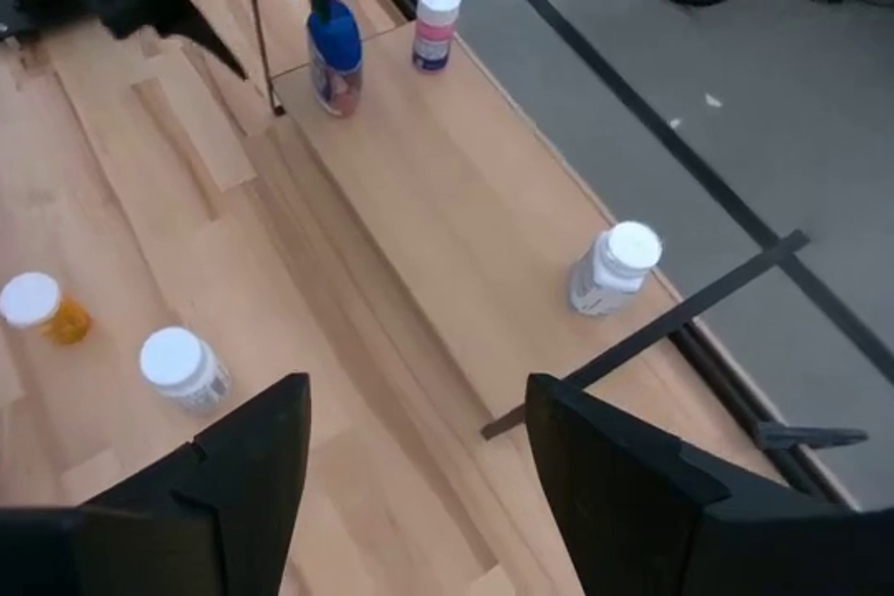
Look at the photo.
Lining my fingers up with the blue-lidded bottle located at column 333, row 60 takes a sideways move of 0.045 m left.
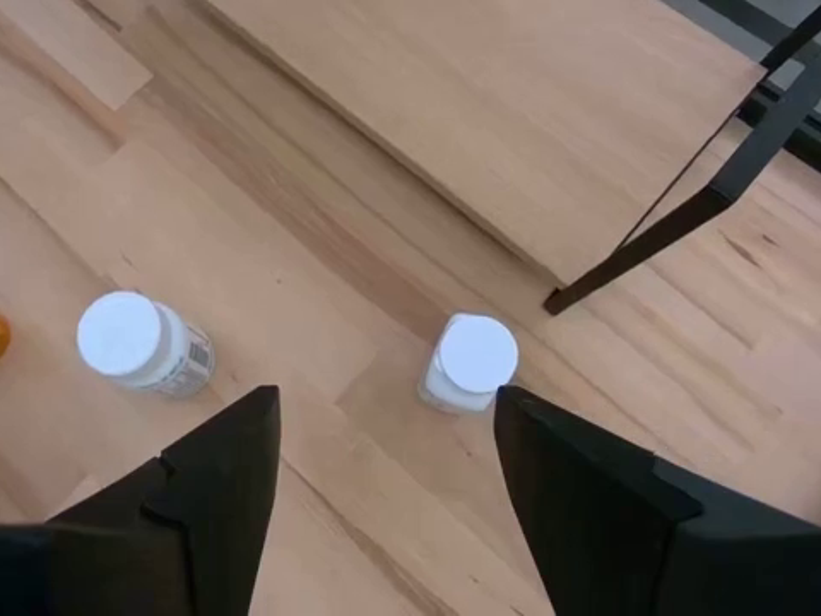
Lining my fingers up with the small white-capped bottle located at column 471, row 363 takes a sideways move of 0.054 m right.
